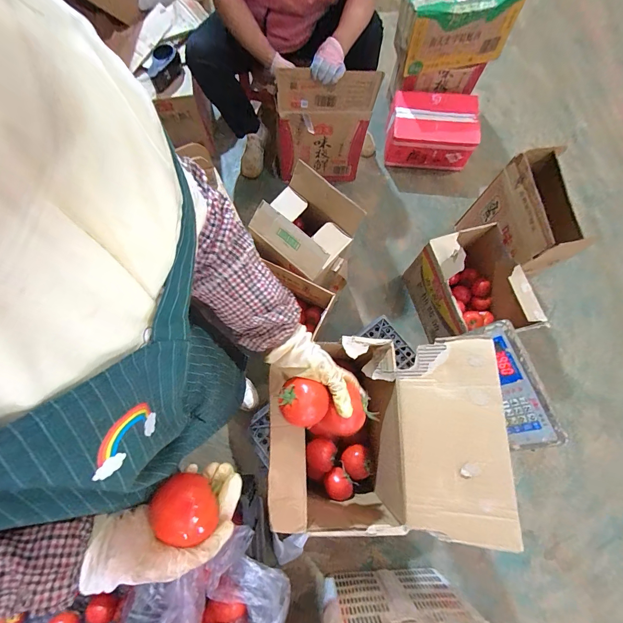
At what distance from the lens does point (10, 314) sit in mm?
155

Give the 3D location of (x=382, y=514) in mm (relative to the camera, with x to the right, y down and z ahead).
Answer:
(134, 390, 589)

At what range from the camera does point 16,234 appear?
147 mm

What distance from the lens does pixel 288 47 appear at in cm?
136.2

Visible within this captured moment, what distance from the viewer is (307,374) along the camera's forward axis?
1.359 feet

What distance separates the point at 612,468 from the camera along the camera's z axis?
3.738ft

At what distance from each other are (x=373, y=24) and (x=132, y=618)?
183.1 centimetres

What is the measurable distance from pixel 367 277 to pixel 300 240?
0.445m

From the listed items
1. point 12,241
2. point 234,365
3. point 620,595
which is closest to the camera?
point 12,241

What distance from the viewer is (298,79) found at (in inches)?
42.12

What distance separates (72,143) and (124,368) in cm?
14.7

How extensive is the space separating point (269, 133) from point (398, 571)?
1747mm

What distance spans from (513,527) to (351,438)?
346 millimetres

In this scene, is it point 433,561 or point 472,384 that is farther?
point 433,561

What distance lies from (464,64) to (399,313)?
1.159 m

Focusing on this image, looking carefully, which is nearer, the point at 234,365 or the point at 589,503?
the point at 234,365

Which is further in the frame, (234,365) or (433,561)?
(433,561)

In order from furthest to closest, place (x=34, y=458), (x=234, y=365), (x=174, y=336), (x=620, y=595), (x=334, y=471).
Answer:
(x=620, y=595) → (x=334, y=471) → (x=234, y=365) → (x=174, y=336) → (x=34, y=458)

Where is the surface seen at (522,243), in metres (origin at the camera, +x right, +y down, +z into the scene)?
(0.679, -0.213, 1.063)

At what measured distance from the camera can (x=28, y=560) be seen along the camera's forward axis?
24.4 centimetres

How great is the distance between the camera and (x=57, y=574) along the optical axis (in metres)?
0.248

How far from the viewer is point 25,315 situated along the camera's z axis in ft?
0.528

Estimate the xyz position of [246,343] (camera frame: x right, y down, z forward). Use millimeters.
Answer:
(-86, 44, 413)
